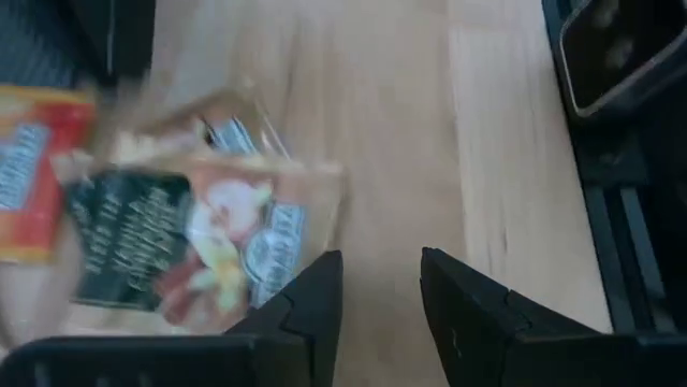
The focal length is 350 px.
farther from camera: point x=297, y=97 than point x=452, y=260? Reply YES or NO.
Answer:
YES
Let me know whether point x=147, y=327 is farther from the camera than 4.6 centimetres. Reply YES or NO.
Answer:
YES
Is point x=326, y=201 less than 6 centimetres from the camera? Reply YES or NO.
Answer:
NO
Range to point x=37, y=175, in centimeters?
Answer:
12
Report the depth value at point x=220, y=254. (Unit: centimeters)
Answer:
12
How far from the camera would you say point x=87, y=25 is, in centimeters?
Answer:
10
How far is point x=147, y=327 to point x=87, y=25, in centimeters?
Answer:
9
